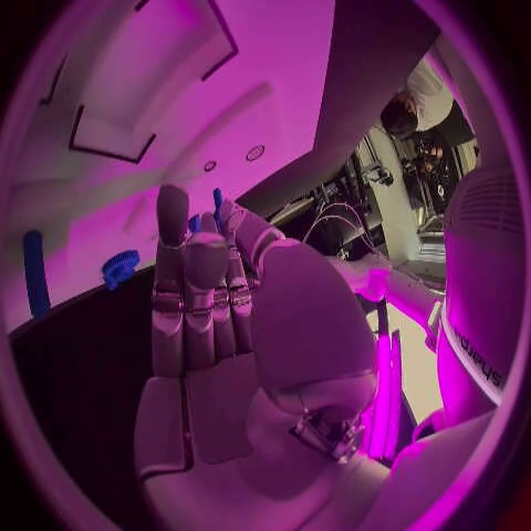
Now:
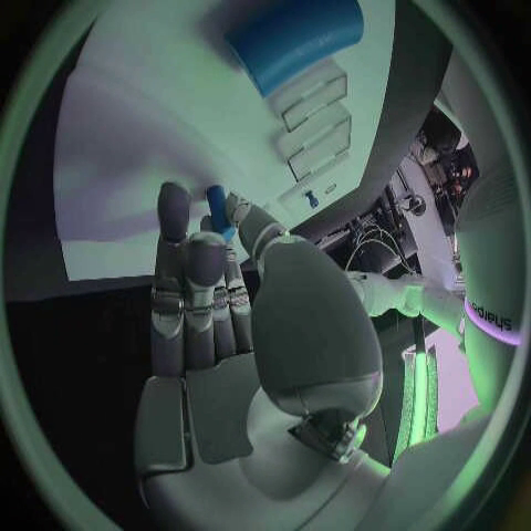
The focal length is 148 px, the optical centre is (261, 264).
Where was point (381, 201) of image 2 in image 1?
[345, 170]
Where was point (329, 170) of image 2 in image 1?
[237, 124]
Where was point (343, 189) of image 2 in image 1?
[286, 154]
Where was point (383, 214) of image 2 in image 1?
[347, 183]
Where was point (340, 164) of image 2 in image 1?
[261, 110]
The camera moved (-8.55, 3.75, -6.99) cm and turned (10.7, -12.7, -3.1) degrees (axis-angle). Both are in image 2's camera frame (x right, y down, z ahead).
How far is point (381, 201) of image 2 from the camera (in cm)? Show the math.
Same point in image 1: (345, 170)
Lens distortion: too large to triangulate
Depth by eye ≈ 49.5 cm
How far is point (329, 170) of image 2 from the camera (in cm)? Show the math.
Same point in image 1: (237, 124)
Lens distortion: too large to triangulate
Depth by eye ≈ 17.9 cm
